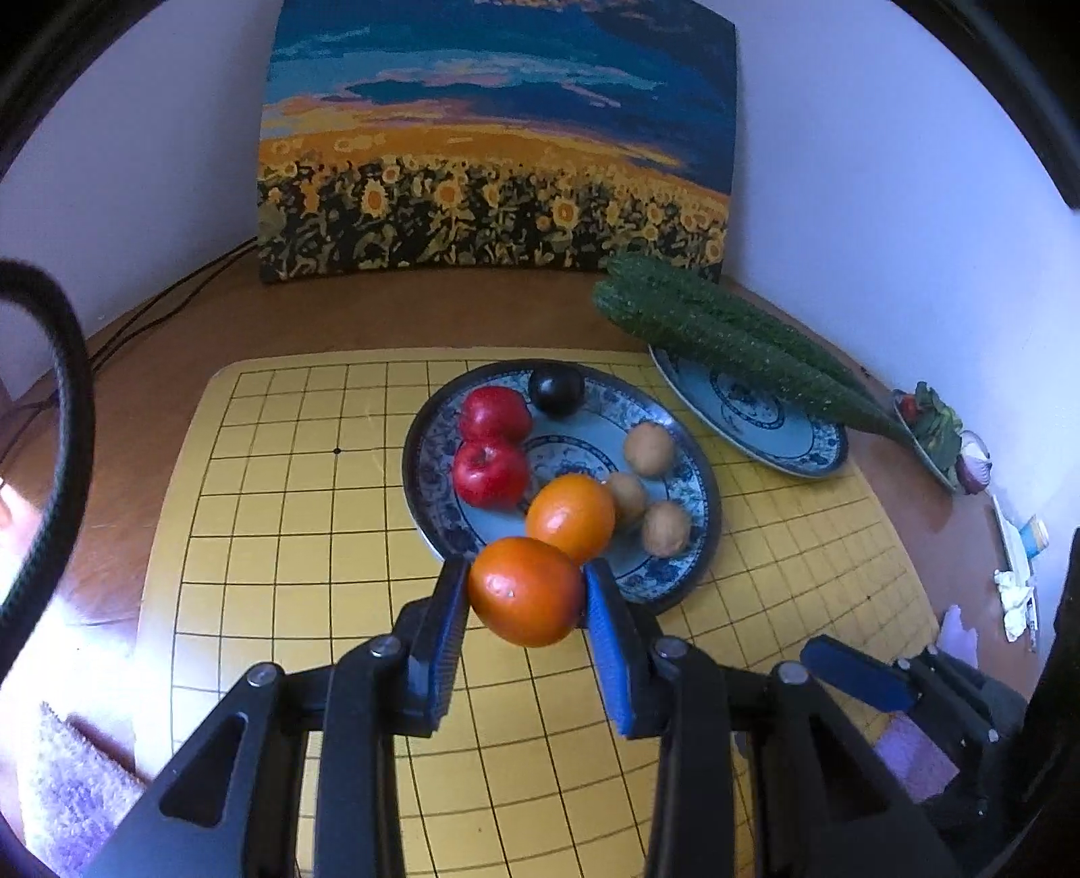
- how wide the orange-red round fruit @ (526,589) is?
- Approximately 3.2 cm.
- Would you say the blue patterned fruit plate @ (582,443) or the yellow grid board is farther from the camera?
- The blue patterned fruit plate.
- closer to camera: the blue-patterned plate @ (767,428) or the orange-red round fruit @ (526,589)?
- The orange-red round fruit.
